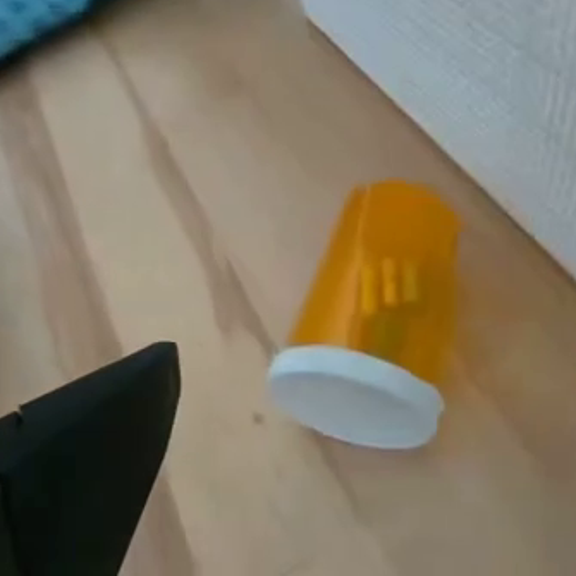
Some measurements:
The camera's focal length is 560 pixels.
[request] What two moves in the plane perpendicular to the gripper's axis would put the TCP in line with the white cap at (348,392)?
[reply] Left 0.5 cm, down 2.1 cm.
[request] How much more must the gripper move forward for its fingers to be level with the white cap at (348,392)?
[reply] 2.1 cm.
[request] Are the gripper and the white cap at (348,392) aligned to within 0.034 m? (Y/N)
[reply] Y.
